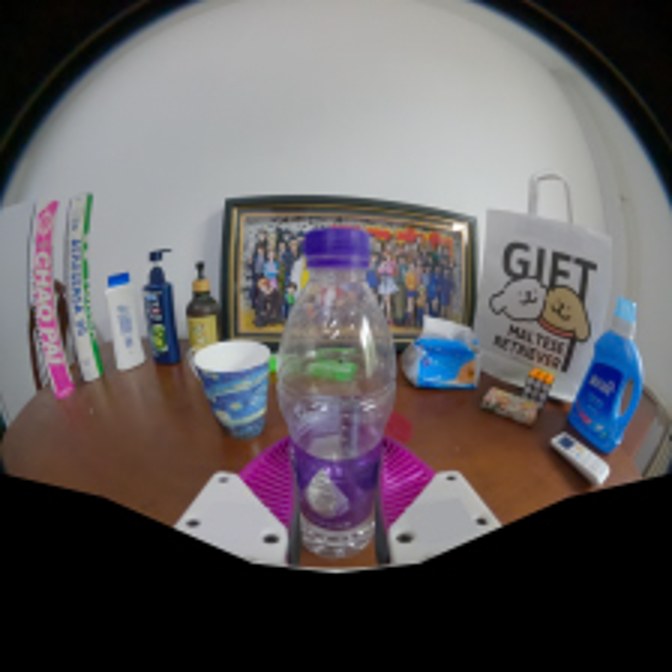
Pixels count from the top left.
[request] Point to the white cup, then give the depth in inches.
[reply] x=232, y=382, 10 inches
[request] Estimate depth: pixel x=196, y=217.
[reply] 21 inches
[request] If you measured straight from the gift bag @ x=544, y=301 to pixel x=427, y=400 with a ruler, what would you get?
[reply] 12 inches
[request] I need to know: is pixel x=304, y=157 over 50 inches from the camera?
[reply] no
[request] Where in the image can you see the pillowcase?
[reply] no pillowcase visible
